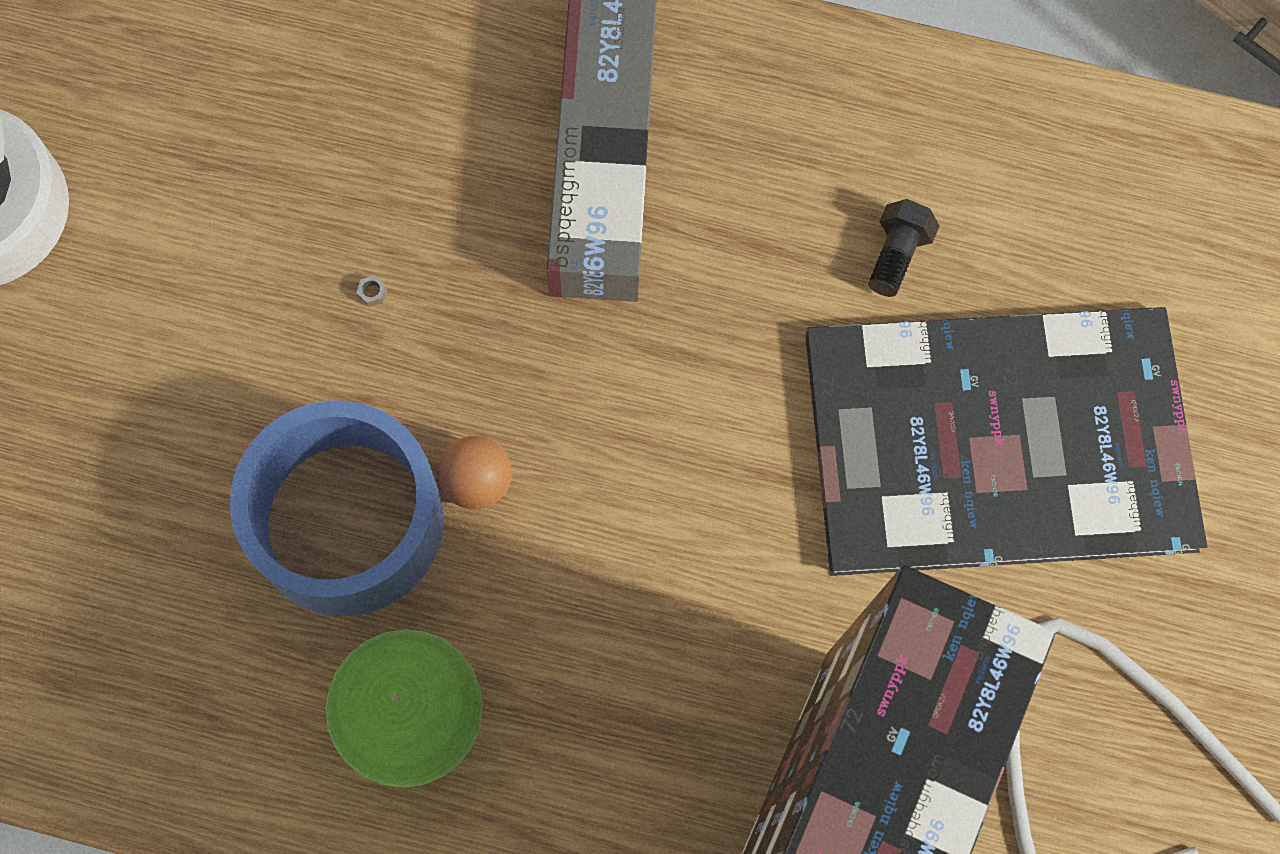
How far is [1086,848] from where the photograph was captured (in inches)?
29.19

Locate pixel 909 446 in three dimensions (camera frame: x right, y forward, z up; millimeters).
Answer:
(130, 783, -9)

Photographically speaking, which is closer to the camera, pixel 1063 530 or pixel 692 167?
pixel 1063 530

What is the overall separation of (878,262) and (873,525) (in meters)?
0.13

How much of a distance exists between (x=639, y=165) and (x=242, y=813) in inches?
14.14

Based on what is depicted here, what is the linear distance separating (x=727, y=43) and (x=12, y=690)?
48.0 cm

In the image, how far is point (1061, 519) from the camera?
77.4 cm

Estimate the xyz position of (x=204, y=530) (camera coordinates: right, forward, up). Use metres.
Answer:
(-0.208, 0.775, -0.050)

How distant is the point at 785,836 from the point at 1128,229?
16.43 inches

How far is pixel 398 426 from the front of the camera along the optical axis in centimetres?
74.2

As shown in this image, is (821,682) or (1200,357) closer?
(821,682)

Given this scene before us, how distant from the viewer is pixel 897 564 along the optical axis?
76.6 centimetres

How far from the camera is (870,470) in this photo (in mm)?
779

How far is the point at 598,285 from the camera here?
31.28 inches

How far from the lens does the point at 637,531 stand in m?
0.78

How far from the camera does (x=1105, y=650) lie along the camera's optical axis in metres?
0.76

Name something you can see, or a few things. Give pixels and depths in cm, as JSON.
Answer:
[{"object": "book", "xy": [1002, 441], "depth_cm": 78.5}, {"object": "nut", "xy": [368, 283], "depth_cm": 80.9}]

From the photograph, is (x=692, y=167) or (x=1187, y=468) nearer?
(x=1187, y=468)
